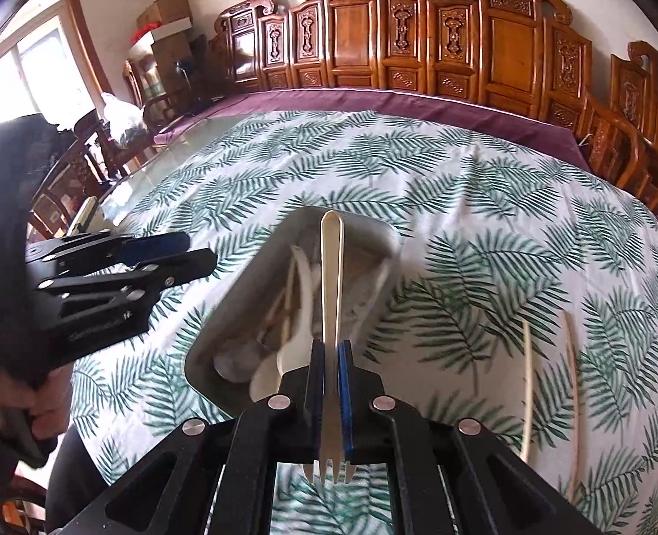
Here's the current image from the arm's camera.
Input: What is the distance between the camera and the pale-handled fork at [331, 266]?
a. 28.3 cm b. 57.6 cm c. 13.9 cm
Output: c
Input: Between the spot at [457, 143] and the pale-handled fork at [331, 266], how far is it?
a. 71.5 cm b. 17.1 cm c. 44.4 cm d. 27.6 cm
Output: c
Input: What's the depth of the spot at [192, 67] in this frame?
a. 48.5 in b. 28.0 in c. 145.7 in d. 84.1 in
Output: a
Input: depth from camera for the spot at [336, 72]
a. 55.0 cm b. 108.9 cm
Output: b
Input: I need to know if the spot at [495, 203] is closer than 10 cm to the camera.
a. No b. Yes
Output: a
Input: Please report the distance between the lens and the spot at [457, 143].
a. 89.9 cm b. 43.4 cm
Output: b
